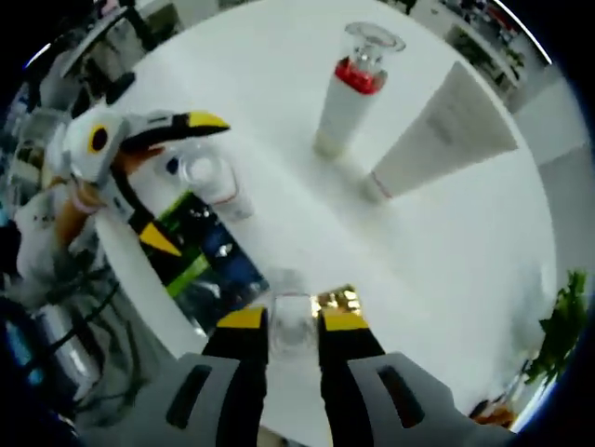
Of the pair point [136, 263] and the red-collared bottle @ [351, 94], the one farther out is point [136, 263].
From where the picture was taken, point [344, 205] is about 230 millimeters away.
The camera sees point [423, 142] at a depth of 114 millimeters.
